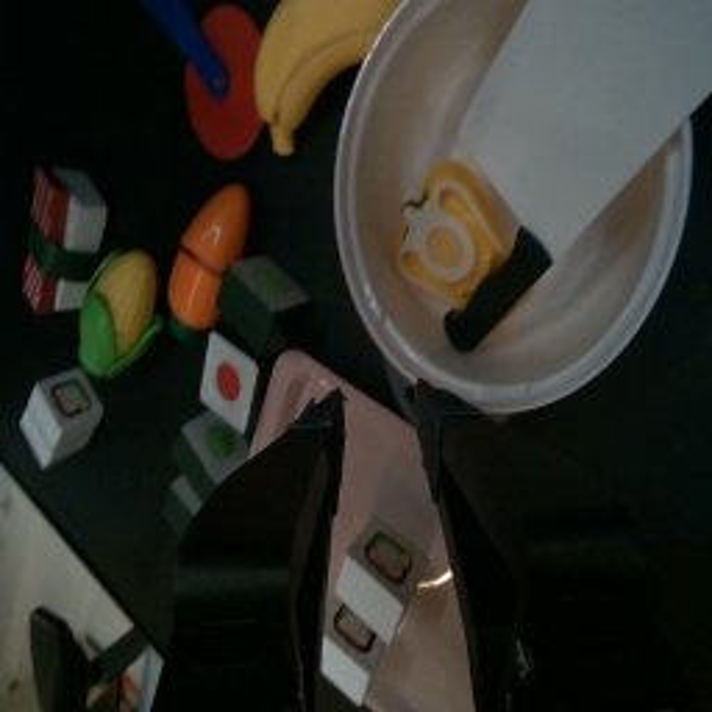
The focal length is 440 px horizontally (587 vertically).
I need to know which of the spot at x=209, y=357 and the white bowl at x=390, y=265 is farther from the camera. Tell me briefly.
The spot at x=209, y=357, I'd say.
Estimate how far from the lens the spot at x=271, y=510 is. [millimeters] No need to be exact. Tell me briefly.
About 80 millimeters.
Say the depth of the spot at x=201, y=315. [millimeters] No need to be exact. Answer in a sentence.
The camera is 262 millimeters from the spot at x=201, y=315.
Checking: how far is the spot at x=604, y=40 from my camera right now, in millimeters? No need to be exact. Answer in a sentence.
Its depth is about 125 millimeters.
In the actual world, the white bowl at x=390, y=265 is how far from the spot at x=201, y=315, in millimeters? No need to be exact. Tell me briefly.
Roughly 126 millimeters in a straight line.
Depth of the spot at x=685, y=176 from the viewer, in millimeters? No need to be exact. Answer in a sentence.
It's roughly 125 millimeters from the lens.
